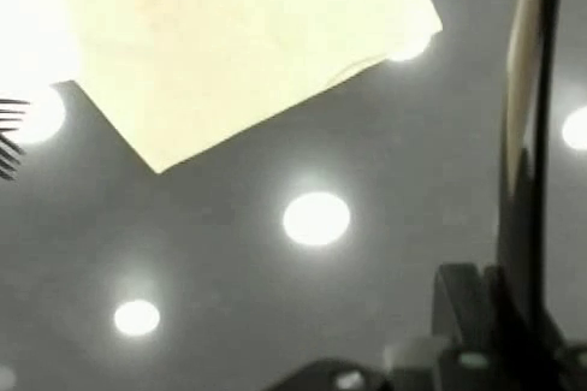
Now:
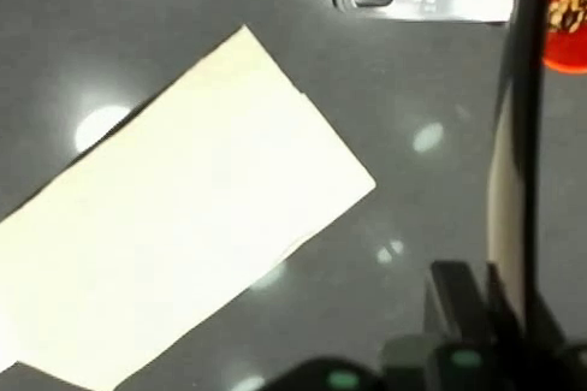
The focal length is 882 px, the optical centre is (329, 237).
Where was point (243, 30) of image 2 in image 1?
out of view
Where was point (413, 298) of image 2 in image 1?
[474, 208]
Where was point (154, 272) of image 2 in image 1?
[215, 40]
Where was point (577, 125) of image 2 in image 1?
out of view
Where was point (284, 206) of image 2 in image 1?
[347, 15]
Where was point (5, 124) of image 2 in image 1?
out of view
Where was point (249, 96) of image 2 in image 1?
out of view
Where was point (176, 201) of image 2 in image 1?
out of view
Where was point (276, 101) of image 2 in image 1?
out of view
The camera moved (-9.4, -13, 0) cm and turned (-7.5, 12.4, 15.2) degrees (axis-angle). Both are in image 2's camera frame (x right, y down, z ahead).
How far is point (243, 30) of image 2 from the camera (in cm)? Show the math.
Same point in image 1: out of view, so can't triangulate
Depth ≈ 30.3 cm
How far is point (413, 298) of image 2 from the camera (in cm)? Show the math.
Same point in image 1: (474, 208)
Lens distortion: small
With the camera's turn undone = (474, 208) rotated by (7.5, -12.4, -15.2) degrees = (256, 81)
Shift in y = 81 - 298 = -217 px
Pixels from centre = 81 - 237 = -156 px
Depth = (focal length * move down - pixels from centre * move ahead) / shift = (882 * (-13) - (-156) * 0) / (-217) = (-11466 - 0) / (-217) = -11466 / (-217) = 52.8 cm
